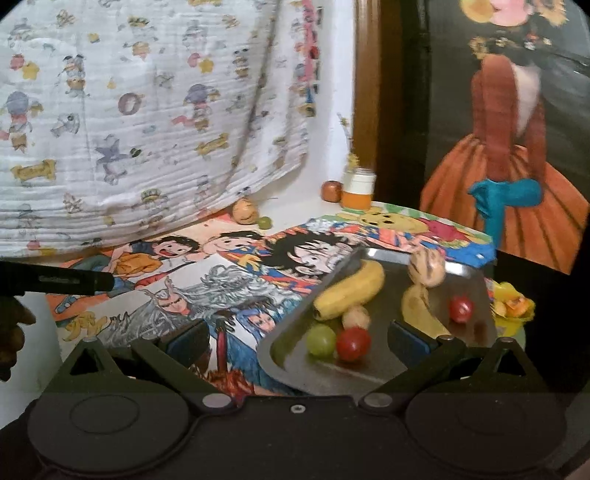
[INFO] pixel [90, 119] distance to camera: 267 millimeters.
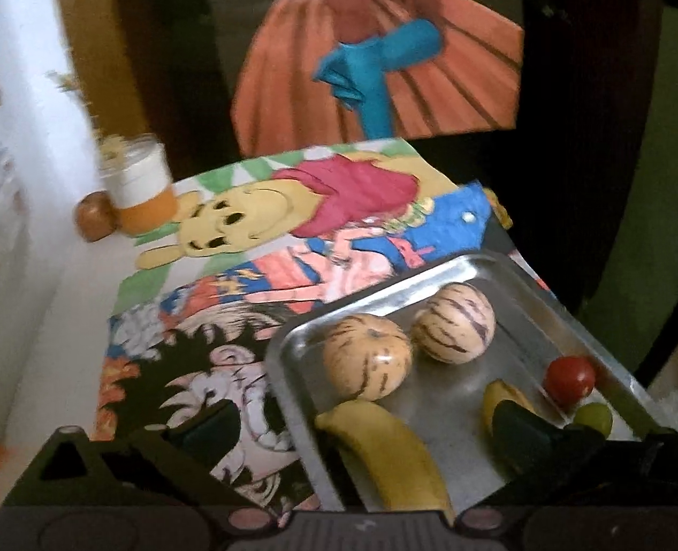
[INFO] pixel [133, 101] distance to camera: 440 millimeters.
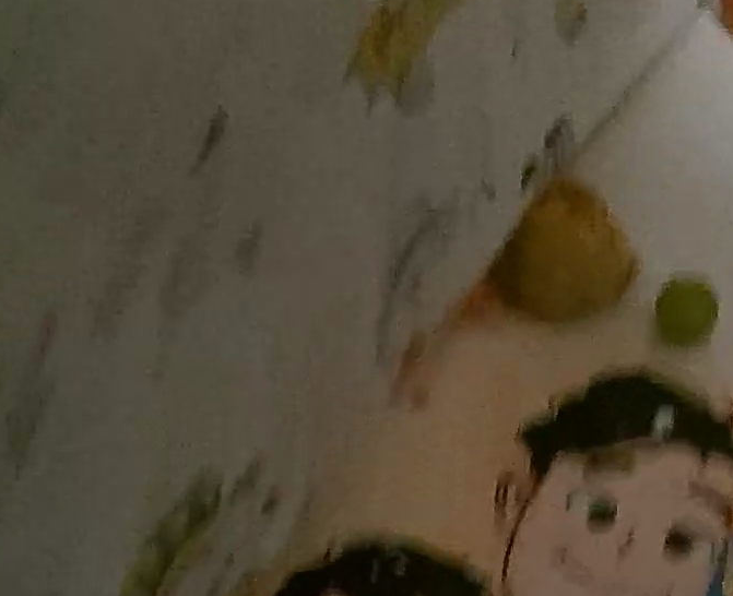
[INFO] pixel [485, 207] distance to camera: 276 millimeters.
